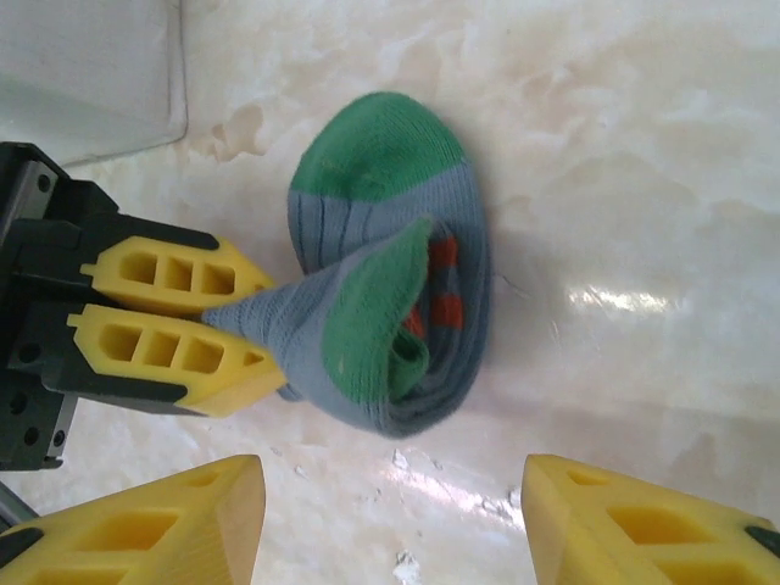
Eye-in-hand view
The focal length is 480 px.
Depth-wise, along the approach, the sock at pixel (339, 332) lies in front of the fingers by 3.9 centimetres.
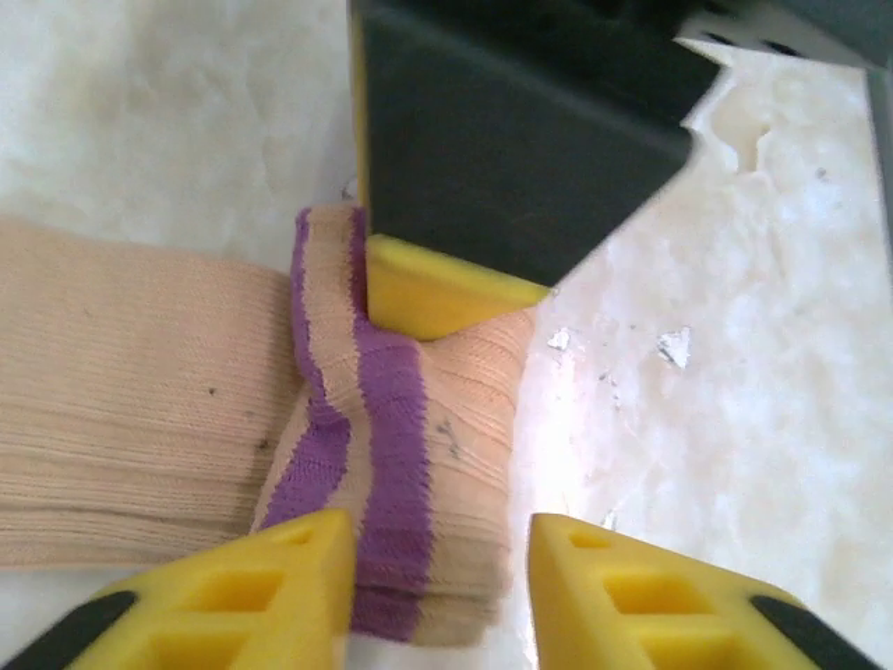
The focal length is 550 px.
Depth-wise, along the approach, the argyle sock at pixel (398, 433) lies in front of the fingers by 1.8 centimetres.
